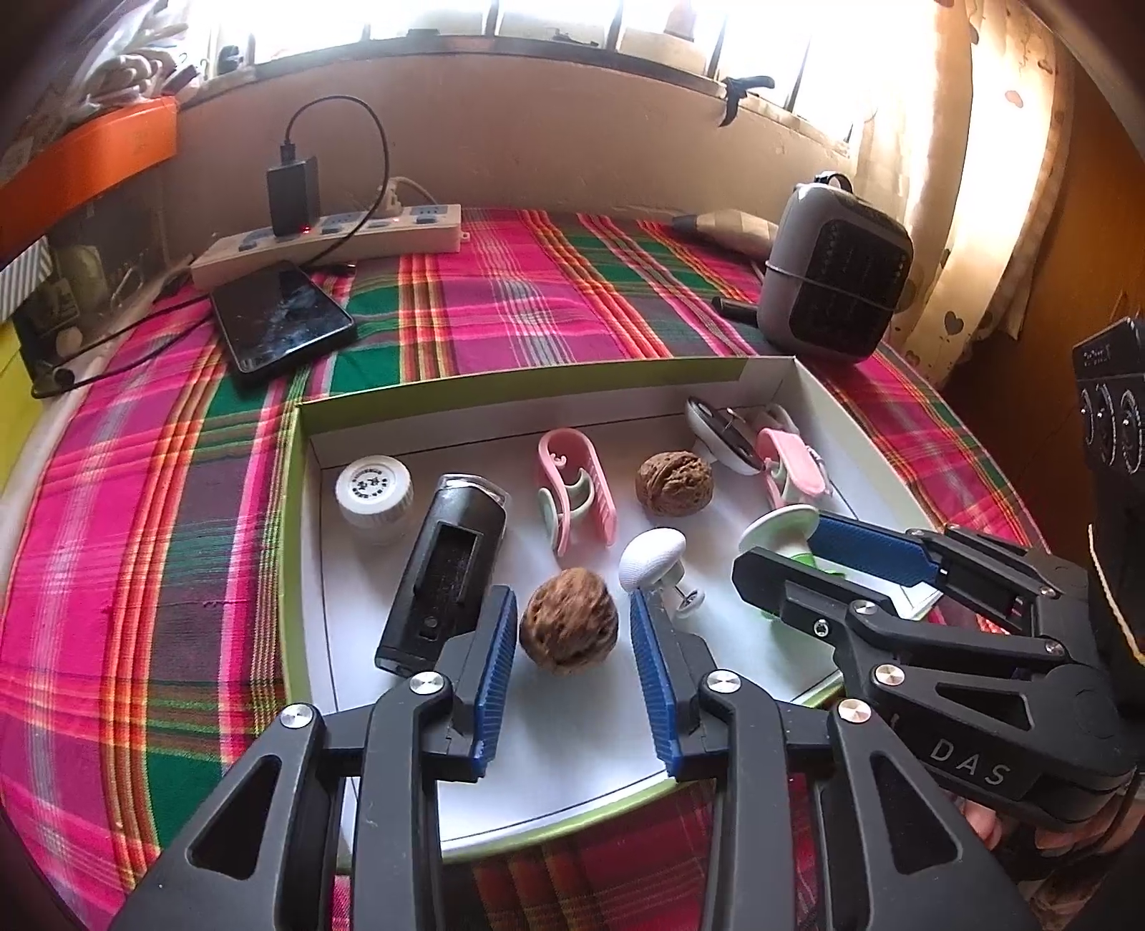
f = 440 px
Which side of the white cap at <373, 491> would I tap, right or left as seen in the image, to move it farther from the pink clip?
=> Right.
If you ran np.flipud on the photo, which side would the white cap at <373, 491> appear on, left or right?
=> Left.
